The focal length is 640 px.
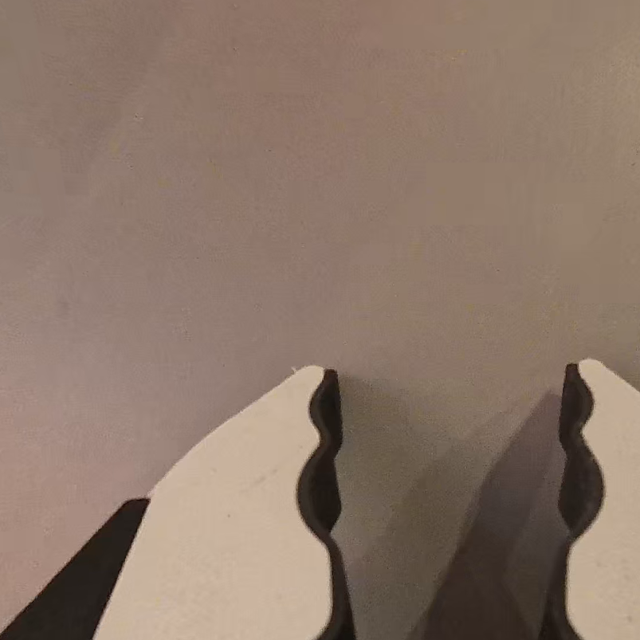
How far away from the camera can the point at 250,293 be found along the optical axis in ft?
0.512

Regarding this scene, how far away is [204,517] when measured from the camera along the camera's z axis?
8.9cm

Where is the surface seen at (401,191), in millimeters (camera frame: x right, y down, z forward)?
(20, -29, 156)

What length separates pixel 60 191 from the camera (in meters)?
0.168

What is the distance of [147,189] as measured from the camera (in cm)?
16.6

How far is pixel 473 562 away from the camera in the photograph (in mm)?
133

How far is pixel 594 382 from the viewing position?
0.109m

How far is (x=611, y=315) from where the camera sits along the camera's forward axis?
0.464 ft

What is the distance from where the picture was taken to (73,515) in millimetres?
150
